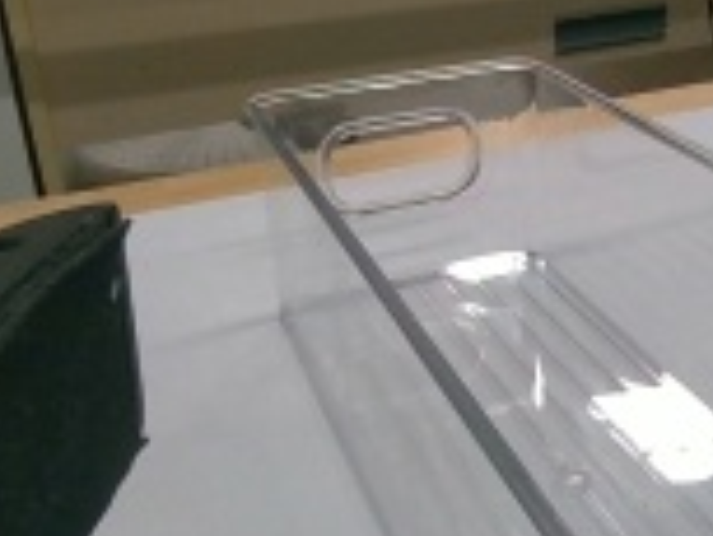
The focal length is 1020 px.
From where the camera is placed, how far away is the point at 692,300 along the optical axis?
270 mm

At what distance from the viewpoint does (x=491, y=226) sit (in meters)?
0.347

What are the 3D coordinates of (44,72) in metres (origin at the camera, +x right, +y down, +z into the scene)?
(-0.414, -0.267, 1.420)

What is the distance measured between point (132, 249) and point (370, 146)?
128mm

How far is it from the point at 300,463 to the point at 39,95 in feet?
4.088

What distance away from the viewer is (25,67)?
1.398 m

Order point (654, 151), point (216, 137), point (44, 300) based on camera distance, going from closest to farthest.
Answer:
point (44, 300), point (654, 151), point (216, 137)

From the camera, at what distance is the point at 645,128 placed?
0.261m

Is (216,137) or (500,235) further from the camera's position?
(216,137)

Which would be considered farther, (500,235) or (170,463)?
(500,235)

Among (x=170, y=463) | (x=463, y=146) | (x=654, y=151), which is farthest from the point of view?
(x=463, y=146)

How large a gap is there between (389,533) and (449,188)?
0.401ft

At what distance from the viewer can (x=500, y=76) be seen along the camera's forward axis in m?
0.315

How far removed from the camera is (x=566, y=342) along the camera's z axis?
0.308m

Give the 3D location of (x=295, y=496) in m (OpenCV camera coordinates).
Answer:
(-0.014, 0.057, 0.268)

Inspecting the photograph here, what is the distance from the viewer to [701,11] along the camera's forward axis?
1.647 m

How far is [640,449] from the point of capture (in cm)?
25.8

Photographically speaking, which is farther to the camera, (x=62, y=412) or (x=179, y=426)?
(x=179, y=426)

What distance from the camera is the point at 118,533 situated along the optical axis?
10.44 inches

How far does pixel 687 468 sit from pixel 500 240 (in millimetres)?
123

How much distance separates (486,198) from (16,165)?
1197mm

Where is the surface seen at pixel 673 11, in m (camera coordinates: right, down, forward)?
(0.537, -0.435, 1.633)

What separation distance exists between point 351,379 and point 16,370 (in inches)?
7.42
